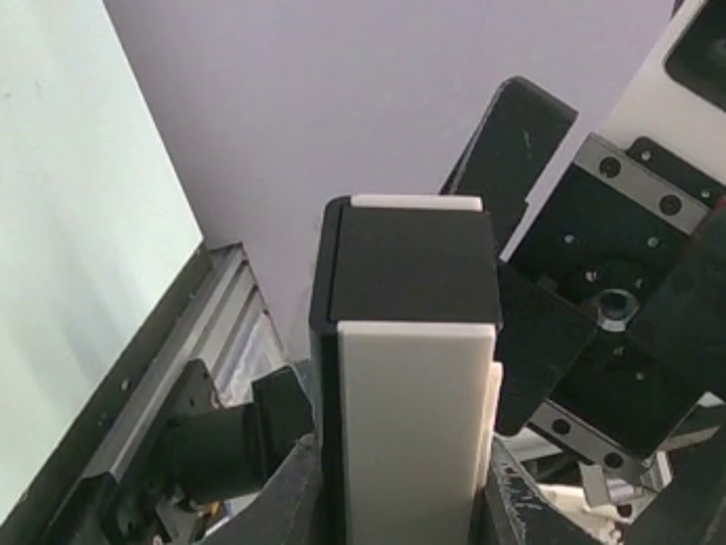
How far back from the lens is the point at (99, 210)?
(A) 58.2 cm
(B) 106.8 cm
A
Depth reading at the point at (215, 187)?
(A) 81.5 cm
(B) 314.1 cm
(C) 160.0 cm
A
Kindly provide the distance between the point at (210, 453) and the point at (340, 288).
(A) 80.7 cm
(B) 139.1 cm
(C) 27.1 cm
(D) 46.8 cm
D
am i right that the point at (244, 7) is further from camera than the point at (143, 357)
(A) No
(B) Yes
B
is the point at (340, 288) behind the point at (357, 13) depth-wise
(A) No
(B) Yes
A
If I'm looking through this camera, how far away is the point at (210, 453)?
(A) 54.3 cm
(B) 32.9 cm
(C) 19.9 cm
A
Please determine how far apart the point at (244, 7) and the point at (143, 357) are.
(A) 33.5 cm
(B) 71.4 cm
A
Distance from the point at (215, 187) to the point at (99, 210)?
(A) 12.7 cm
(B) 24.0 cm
B
